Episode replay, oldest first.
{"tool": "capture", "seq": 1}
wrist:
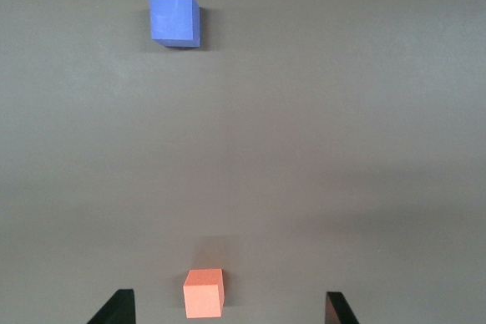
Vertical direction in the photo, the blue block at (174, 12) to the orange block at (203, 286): down.
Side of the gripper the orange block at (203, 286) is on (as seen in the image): left
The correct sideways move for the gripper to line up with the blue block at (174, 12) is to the left.
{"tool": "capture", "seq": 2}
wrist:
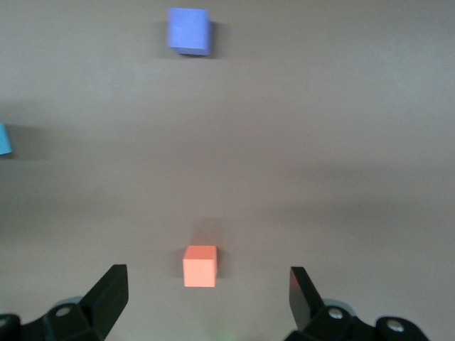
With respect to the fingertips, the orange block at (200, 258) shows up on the left side of the frame.
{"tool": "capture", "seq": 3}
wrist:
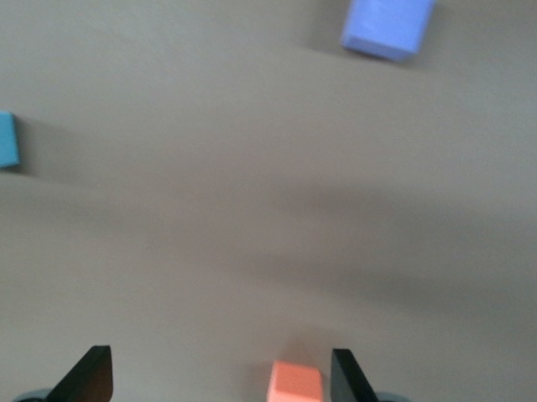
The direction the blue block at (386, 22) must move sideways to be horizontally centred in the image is left.
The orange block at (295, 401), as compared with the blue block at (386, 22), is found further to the left in the image.
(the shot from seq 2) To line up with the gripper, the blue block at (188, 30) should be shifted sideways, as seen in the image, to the right.
